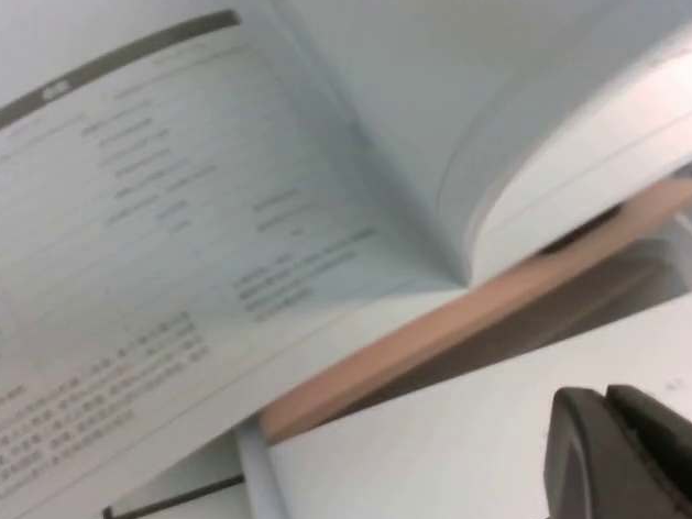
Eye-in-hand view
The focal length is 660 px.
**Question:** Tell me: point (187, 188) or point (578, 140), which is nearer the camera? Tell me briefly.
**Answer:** Point (187, 188), I think.

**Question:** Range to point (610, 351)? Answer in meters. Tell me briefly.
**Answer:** 0.236 m or so.

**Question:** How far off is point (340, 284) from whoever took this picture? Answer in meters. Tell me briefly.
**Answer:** Close to 0.210 m.

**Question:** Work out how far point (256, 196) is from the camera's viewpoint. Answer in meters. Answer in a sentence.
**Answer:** I'd say 0.215 m.

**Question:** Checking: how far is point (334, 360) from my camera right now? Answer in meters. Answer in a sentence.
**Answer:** I'd estimate 0.198 m.

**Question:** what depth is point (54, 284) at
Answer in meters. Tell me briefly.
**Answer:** About 0.194 m from the camera.

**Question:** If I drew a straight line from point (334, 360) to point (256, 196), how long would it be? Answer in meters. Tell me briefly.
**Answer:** Approximately 0.059 m.

